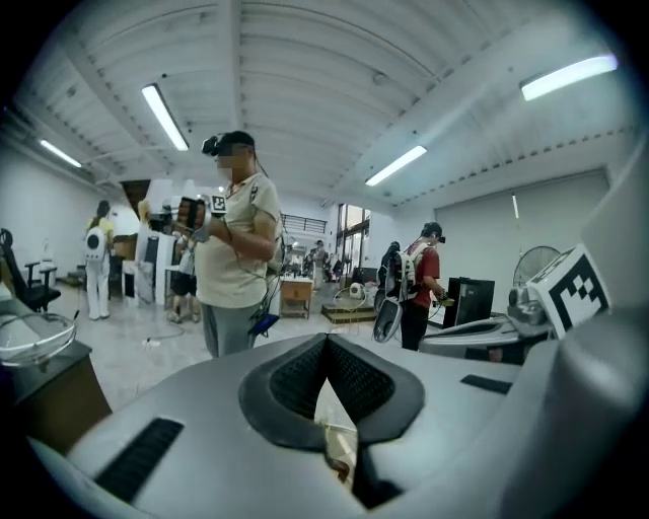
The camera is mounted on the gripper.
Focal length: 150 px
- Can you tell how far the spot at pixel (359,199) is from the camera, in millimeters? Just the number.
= 3535
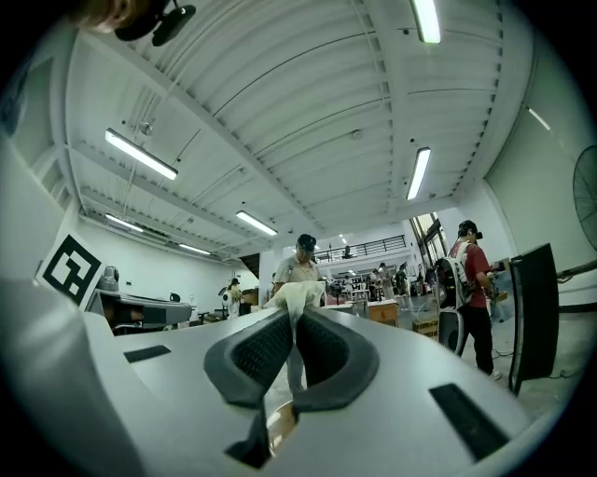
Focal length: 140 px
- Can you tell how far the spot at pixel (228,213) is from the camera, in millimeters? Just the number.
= 2993
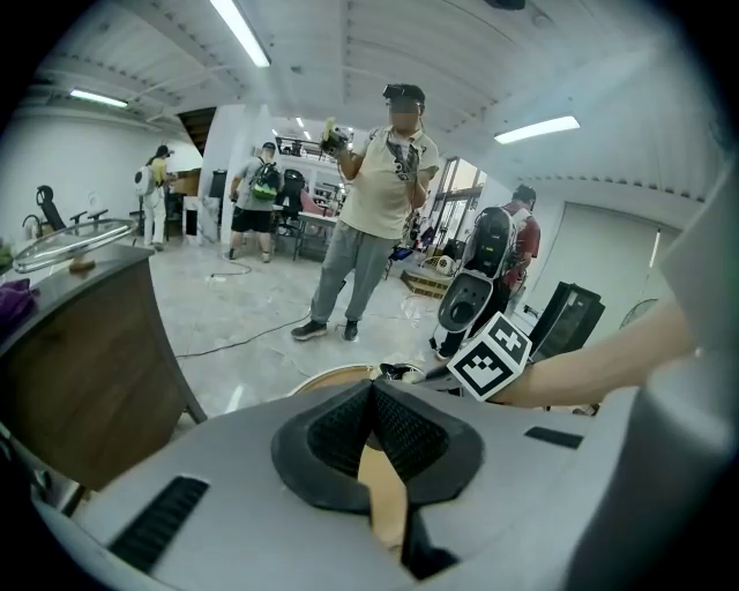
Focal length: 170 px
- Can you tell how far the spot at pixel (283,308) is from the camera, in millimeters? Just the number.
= 1455
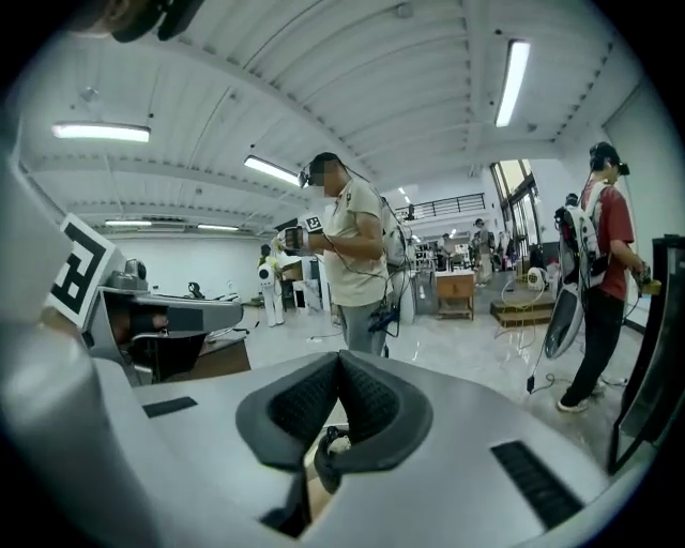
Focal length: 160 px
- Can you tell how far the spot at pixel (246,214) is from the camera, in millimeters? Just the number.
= 4194
